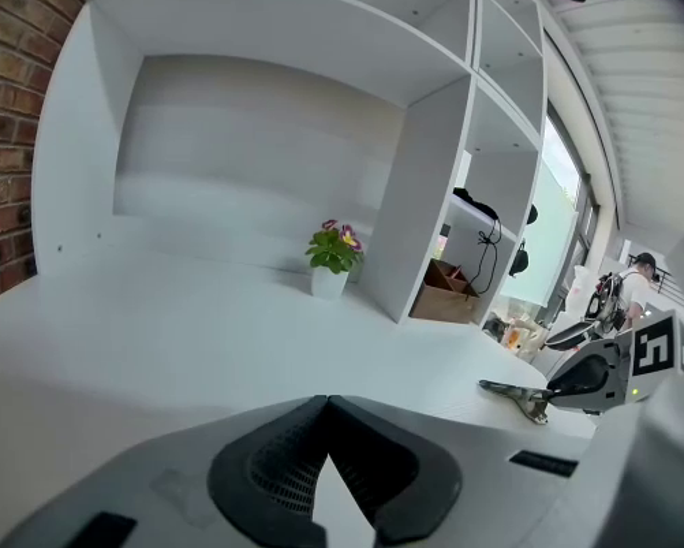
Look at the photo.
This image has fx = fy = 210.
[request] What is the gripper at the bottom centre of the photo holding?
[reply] nothing
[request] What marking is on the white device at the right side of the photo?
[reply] a black and white square marker
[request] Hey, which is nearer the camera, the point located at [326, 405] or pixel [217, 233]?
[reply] It's the point located at [326, 405].
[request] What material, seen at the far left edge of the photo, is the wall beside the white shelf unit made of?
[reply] brick
